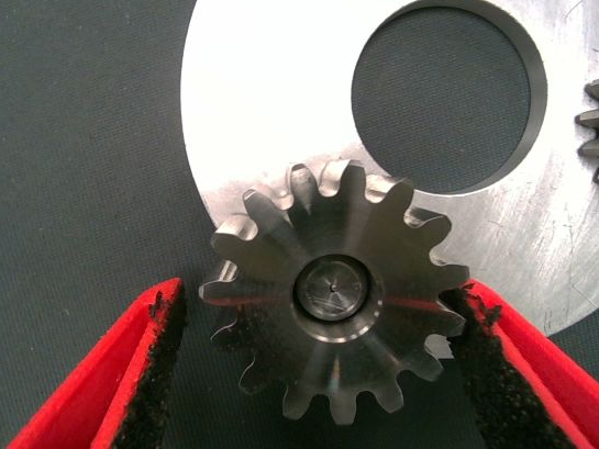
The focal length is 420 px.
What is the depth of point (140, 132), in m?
0.113
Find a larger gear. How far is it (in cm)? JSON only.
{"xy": [331, 281], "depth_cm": 7.9}
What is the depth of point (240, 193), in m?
0.109
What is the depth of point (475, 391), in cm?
8.0
